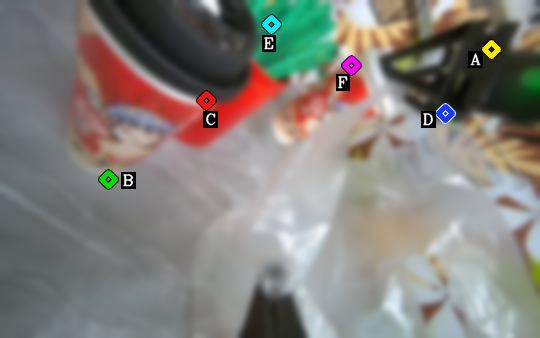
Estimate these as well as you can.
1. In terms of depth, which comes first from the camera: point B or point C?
From the camera's viewpoint, the closer of point B and point C is point C.
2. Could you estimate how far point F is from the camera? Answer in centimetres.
The camera depth at point F is 26 centimeters.
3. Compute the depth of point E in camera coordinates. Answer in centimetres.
The depth of point E is 22 centimeters.
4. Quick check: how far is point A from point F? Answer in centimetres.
The straight-line distance between point A and point F is 13 centimeters.
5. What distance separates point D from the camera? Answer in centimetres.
Along the camera's viewing axis, point D is 21 centimeters out.
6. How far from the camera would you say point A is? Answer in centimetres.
Measured from the camera, point A is 17 centimeters away.
